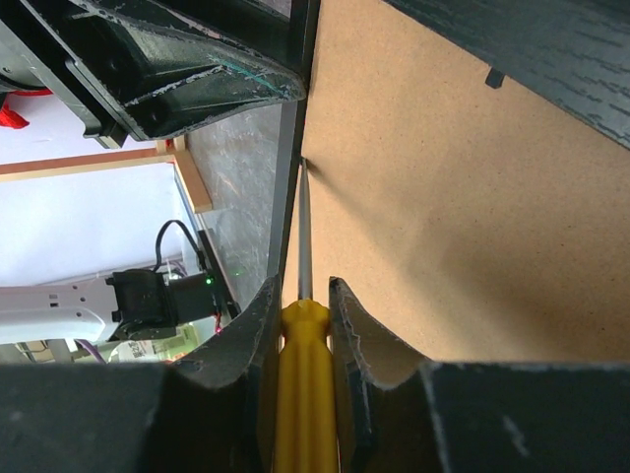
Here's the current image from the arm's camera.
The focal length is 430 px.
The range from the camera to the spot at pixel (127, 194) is 80.0 cm.
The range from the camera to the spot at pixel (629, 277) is 8.6 cm.
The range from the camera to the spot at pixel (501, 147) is 10.8 cm.
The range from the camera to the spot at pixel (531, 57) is 9.3 cm.
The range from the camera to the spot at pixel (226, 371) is 7.0 cm.
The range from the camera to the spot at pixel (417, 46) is 12.8 cm.
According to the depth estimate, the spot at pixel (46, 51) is 17.0 cm from the camera.
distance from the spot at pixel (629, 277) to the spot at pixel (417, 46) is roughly 8.5 cm
